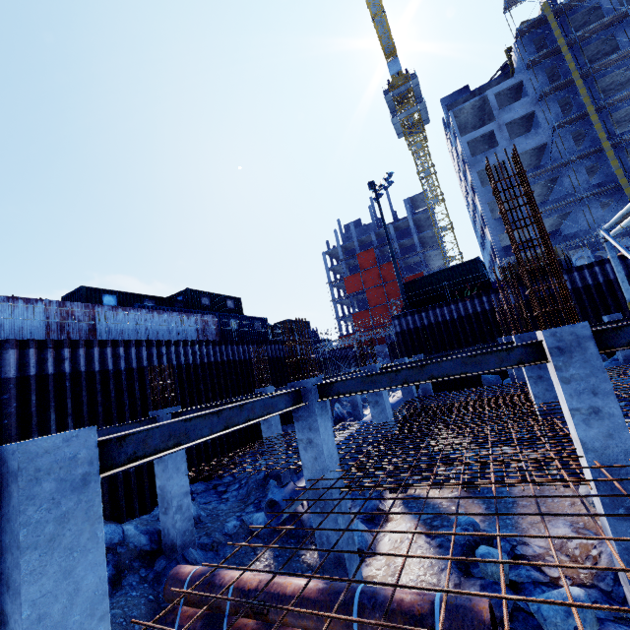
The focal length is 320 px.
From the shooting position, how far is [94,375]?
39.9 ft

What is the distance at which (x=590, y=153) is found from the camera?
30.8m

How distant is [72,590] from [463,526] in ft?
25.6

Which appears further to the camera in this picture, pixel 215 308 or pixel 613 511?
pixel 215 308

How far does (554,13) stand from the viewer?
33.1 meters

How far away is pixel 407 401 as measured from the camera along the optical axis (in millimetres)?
14828

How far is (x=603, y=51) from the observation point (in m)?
34.1

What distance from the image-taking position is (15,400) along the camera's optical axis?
32.7 ft

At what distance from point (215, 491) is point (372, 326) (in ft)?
171

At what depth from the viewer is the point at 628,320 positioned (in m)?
8.55

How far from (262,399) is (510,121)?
4379 centimetres

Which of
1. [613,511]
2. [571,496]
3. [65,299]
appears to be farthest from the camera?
[65,299]

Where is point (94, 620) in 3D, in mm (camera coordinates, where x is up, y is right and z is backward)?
(-2636, -1898, -2717)

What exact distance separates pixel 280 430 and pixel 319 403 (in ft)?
24.2

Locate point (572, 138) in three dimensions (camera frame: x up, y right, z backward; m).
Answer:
(19.42, 28.30, -34.62)

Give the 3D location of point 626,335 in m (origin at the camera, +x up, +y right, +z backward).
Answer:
(-0.31, 4.78, -4.83)

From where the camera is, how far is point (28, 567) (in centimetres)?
245

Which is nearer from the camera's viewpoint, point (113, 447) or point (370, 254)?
point (113, 447)

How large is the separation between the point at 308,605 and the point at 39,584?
4.57 metres

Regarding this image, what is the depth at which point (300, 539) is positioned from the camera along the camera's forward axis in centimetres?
995

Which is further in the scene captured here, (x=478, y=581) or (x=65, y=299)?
(x=65, y=299)

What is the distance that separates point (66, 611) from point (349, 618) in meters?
2.33

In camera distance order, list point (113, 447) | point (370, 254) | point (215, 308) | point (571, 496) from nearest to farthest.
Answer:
point (113, 447), point (571, 496), point (215, 308), point (370, 254)
